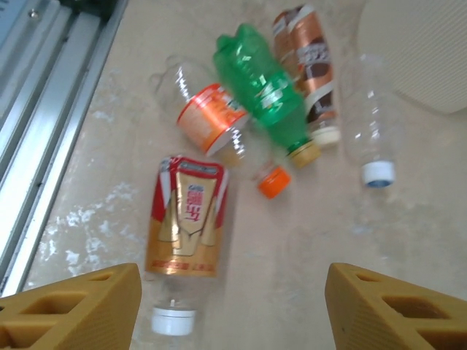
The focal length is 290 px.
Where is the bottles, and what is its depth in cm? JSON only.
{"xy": [266, 91], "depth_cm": 27.8}
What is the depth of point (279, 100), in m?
0.277
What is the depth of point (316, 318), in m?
0.273
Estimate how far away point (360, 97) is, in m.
0.334
